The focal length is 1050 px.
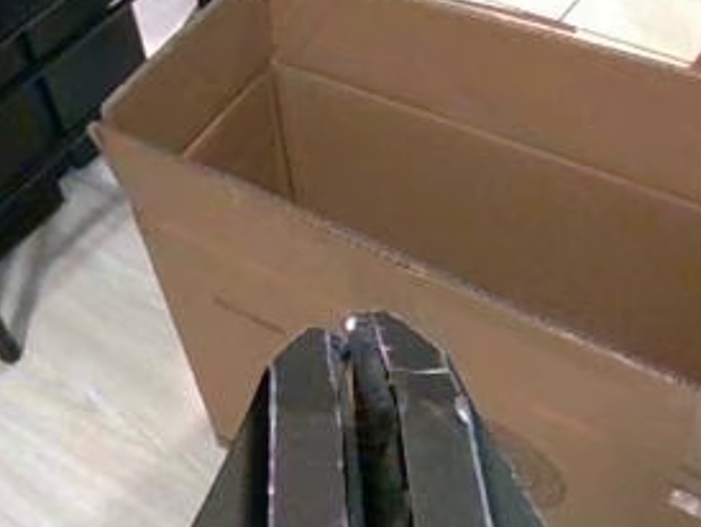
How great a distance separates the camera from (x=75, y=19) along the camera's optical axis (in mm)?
980

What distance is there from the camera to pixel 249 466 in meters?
0.081

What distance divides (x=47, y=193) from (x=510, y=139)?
0.622 metres

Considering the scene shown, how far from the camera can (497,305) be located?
526 mm

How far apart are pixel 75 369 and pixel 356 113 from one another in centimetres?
43.7

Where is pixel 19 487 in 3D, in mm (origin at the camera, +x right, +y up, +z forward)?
(-309, -208, 957)

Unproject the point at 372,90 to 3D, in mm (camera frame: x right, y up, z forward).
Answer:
(15, 125, 757)

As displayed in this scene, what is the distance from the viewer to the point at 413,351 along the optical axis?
9.2cm

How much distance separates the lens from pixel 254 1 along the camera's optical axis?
2.429ft

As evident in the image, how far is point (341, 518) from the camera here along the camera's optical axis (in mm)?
74

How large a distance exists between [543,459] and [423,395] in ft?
1.788

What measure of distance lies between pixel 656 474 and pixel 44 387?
2.147 ft

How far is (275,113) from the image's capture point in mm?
820

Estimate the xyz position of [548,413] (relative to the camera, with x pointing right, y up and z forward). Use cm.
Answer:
(10.5, -8.0, 57.1)

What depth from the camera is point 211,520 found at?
0.258 feet

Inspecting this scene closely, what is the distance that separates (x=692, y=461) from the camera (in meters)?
0.536

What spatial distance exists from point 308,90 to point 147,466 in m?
0.393

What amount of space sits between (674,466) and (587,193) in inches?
8.39
